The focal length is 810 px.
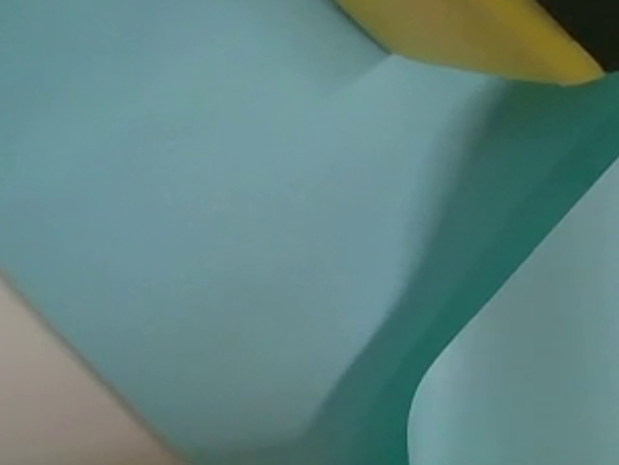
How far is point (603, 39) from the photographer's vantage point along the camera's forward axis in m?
0.078

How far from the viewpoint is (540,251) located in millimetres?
107

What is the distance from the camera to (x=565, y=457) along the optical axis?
3.99 inches

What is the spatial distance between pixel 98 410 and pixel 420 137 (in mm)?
56

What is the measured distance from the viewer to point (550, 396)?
0.336ft

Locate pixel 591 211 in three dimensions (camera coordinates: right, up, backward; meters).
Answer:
(0.039, 0.003, -0.109)

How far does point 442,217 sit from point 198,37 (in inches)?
1.64

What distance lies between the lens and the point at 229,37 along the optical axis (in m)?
0.112

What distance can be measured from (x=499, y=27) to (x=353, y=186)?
3.6 cm

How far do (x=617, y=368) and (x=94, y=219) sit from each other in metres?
0.071

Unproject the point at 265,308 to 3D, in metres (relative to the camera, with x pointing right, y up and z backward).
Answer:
(-0.006, -0.010, -0.107)

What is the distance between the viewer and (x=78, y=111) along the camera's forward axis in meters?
0.107

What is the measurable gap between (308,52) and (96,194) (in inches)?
1.37

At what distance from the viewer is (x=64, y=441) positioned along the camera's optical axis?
0.331 feet

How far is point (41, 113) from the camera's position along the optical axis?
10.6cm

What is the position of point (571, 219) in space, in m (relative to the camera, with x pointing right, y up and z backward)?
(0.036, 0.002, -0.108)

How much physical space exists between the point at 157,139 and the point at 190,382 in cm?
3.2

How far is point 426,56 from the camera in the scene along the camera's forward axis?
0.105 meters
